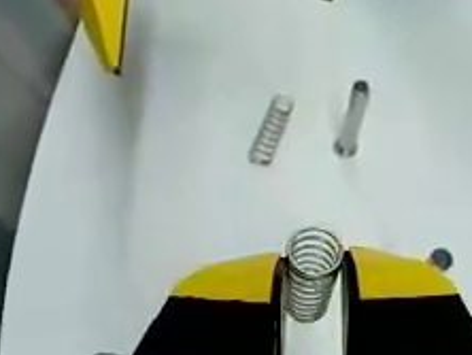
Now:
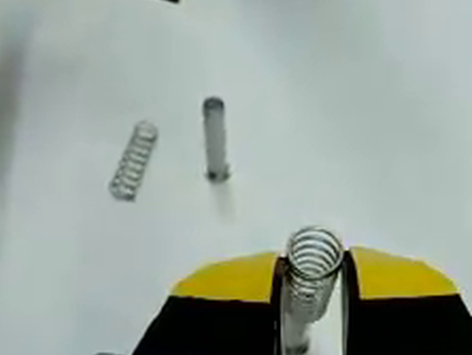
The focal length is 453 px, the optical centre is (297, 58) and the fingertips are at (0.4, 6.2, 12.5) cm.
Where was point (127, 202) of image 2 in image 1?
[263, 167]
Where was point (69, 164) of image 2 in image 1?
[208, 128]
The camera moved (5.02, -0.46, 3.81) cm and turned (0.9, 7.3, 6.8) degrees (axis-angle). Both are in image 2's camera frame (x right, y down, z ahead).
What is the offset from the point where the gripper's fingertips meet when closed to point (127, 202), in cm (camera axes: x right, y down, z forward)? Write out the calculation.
Same point in image 1: (263, 167)
Lens distortion: too large to triangulate
Estimated depth ≈ 23.9 cm
Right of the camera ≈ -9.8 cm
Down from the camera ≈ 8.3 cm
Offset = (right, down, depth) − fingertips = (-9.8, 8.3, 23.9) − (0.4, 6.2, 12.5) = (-10.2, 2.1, 11.4) cm
Would closing now pinch that exact spot? no
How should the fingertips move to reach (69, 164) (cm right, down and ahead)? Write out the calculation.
Same point in image 1: (208, 128)
Lens distortion: too large to triangulate
Estimated depth ≈ 25.3 cm
Right of the camera ≈ -14.4 cm
Down from the camera ≈ 6.7 cm
Offset = (right, down, depth) − fingertips = (-14.4, 6.7, 25.3) − (0.4, 6.2, 12.5) = (-14.8, 0.5, 12.8) cm
Would closing now pinch that exact spot? no
